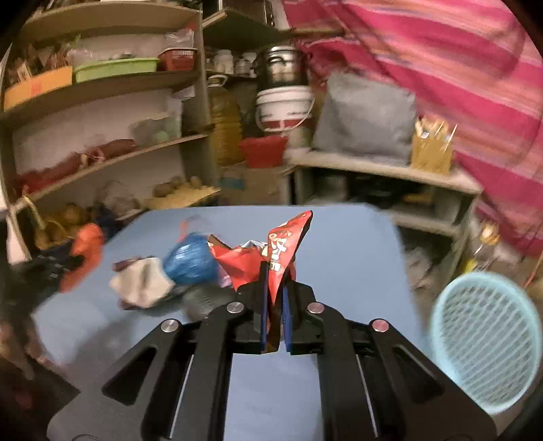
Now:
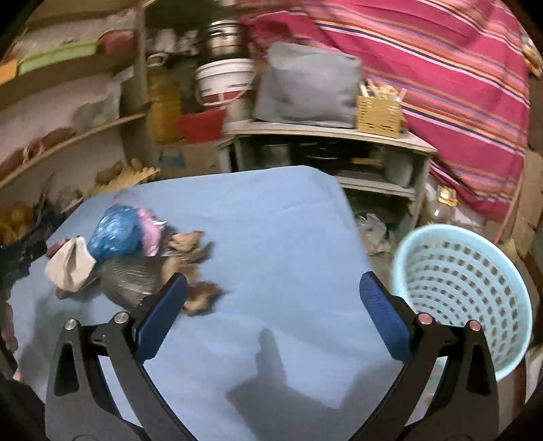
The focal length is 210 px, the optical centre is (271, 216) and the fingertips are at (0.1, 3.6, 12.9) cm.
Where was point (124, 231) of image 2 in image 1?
[204, 261]
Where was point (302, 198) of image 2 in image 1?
[362, 241]
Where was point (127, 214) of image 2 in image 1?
[206, 246]
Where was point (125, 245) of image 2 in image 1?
[204, 273]
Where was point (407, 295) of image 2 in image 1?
[441, 334]
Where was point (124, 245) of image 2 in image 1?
[203, 273]
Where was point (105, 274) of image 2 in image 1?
[190, 300]
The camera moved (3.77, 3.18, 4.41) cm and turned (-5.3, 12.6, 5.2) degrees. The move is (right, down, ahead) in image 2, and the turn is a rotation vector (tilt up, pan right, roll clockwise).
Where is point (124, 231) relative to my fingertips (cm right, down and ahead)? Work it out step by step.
Match in image 1: (204, 261)
Lens distortion: too large to triangulate
Estimated depth ~ 22.8 cm
Right of the camera ~ -19.5 cm
Down from the camera ~ 2.0 cm
Offset = (right, down, depth) - fingertips = (-19.5, 2.0, 22.8) - (0.1, 3.6, 12.9) = (-19.6, -1.6, 9.9) cm
If I closed now, would that point be between the fingertips? no
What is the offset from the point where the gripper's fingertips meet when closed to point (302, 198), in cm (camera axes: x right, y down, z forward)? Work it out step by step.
Match in image 1: (362, 241)
Lens distortion: too large to triangulate
Estimated depth ~ 38.1 cm
Right of the camera = (x - centre x) * depth / focal length = (302 - 271) * 38.1 / 210 = 5.6 cm
Down from the camera = (y - centre y) * depth / focal length = (198 - 216) * 38.1 / 210 = -3.3 cm
Offset = (right, down, depth) - fingertips = (5.6, -3.3, 38.1) - (0.1, 3.6, 12.9) = (5.5, -6.9, 25.2) cm
If I closed now, would that point be between the fingertips? no
